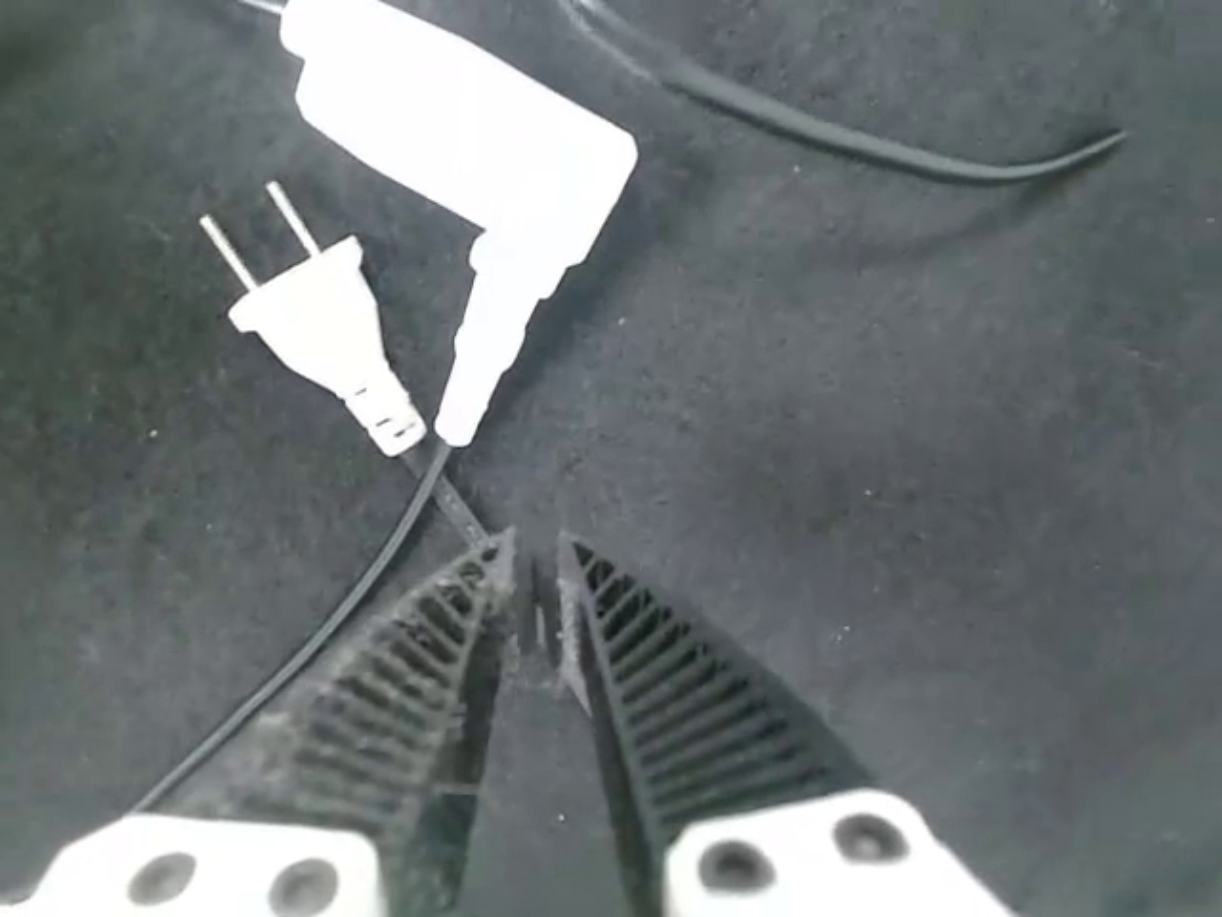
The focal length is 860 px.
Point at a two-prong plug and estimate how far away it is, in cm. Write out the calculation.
Pixel: (317, 316)
Endpoints: (266, 343), (377, 303)
Span in the image = sqrt((377 - 266)**2 + (343 - 303)**2) = 118 px
Physical span ~ 2.2 cm
Depth = focal length * physical span / span in the image = 860 * 2.2 / 118 = 16.0 cm
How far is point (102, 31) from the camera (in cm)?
14.3
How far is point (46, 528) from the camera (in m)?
0.171
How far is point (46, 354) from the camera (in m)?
0.160
